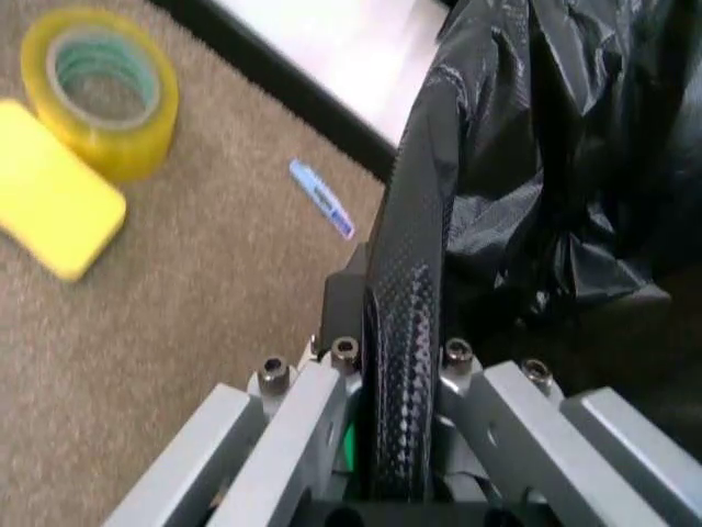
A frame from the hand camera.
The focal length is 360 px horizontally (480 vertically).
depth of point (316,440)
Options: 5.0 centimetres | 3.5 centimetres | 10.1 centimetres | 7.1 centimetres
7.1 centimetres
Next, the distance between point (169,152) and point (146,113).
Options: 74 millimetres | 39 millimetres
39 millimetres
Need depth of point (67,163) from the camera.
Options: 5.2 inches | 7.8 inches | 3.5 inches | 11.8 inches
11.8 inches
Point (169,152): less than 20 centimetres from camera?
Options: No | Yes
No
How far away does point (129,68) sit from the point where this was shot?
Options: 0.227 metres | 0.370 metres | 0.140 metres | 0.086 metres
0.370 metres
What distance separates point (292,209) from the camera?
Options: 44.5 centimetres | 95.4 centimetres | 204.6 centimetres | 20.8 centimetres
44.5 centimetres
